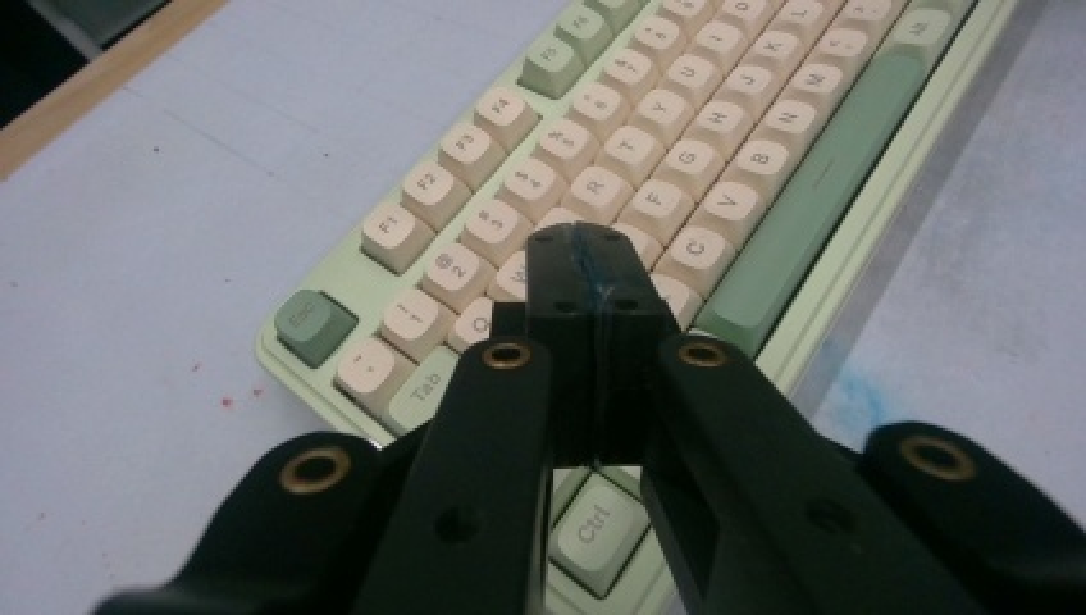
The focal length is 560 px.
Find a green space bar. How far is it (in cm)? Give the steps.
Position in the image: (744, 306)
Opposite edges: (790, 181), (839, 214)
Size in pixels = sqrt((839 - 790)**2 + (214 - 181)**2) = 59 px
Actual size ~ 1.7 cm
Depth = focal length * actual size / size in pixels = 560 * 1.7 / 59 = 16.1 cm
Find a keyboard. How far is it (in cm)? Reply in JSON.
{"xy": [718, 126], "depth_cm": 17.6}
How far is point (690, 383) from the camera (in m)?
0.073
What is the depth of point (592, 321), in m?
0.085
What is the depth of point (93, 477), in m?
0.196
